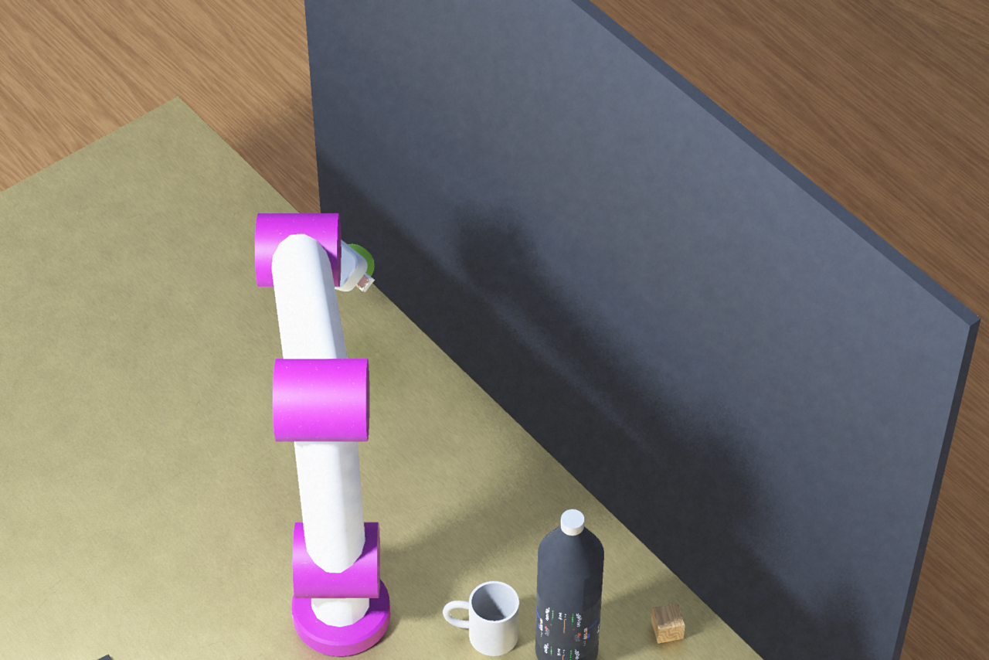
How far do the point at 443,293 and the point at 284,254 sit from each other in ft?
3.314

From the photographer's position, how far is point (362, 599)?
133.50 inches

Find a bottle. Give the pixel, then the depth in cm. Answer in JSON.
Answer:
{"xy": [569, 591], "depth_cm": 324.2}

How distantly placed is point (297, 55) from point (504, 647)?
239.4cm

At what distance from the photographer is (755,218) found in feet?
11.123

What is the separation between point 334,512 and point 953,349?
32.42 inches

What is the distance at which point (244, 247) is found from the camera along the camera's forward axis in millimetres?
3907

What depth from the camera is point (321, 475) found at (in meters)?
3.117

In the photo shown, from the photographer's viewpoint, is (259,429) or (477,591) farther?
(259,429)

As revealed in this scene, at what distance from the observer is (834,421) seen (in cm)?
349.5

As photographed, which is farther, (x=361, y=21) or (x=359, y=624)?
(x=361, y=21)

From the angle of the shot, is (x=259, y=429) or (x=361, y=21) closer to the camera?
(x=259, y=429)

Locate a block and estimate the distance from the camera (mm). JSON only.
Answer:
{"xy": [667, 623], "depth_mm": 3413}

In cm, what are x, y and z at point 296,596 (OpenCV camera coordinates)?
(-26.8, 36.0, 333.6)

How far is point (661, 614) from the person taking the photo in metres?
3.422

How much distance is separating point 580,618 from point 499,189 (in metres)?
0.918

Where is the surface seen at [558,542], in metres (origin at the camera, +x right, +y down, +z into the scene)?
(0.083, 0.277, 3.211)

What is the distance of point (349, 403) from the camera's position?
2999 mm

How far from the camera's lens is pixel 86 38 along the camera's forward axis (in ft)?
18.192
